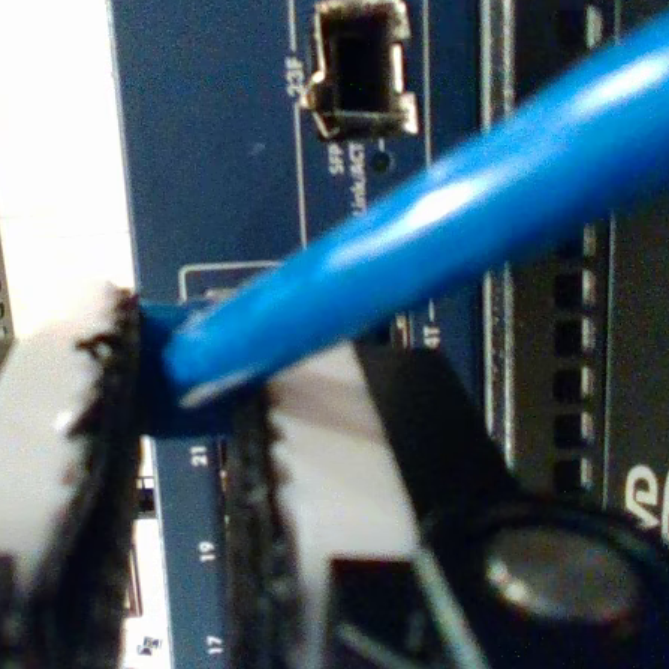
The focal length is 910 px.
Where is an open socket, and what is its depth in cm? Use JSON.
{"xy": [361, 68], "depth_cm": 11.4}
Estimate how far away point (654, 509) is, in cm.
11.3
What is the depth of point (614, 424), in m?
0.11
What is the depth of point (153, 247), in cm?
12.1
